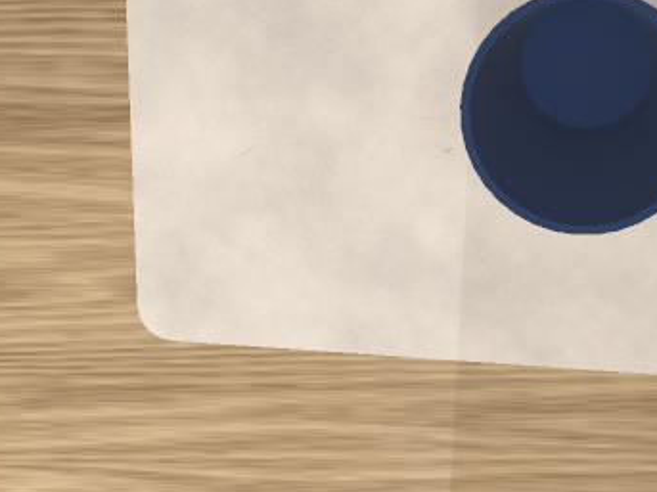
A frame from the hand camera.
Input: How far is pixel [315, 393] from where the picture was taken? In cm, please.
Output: 59.1 cm
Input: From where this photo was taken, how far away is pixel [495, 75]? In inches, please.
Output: 19.0 in
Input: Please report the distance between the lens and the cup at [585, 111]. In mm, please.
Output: 532 mm
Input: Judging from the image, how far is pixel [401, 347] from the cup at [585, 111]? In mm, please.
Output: 123 mm
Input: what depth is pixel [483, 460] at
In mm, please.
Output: 587 mm
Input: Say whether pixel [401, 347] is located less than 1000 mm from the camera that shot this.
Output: Yep
